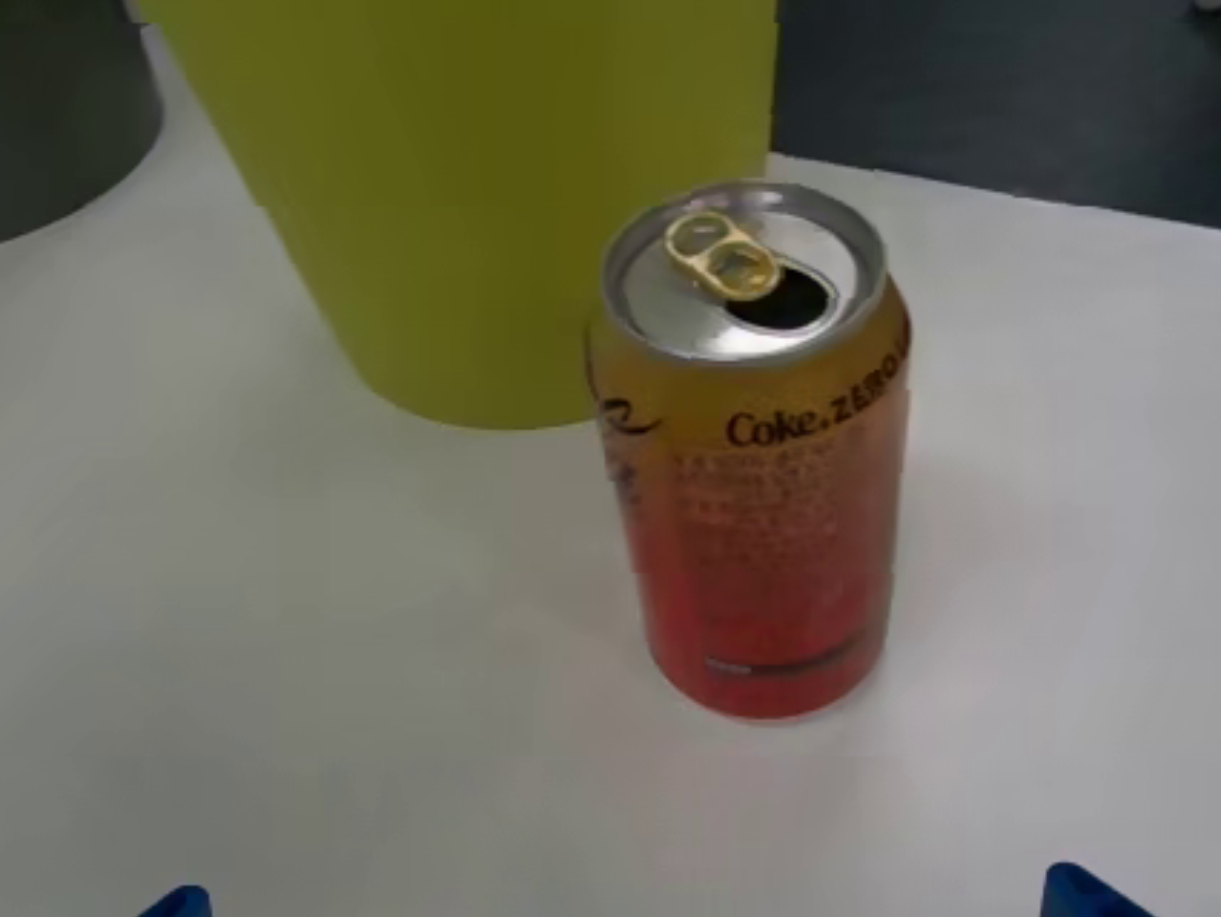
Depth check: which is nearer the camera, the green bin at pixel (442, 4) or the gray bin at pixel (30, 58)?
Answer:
I'd say the green bin.
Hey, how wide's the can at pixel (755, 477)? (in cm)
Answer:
Probably around 6.2 centimetres.
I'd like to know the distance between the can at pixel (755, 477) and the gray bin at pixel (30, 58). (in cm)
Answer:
About 41.5 centimetres apart.
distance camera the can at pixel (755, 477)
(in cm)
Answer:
It's roughly 21.1 centimetres from the lens.
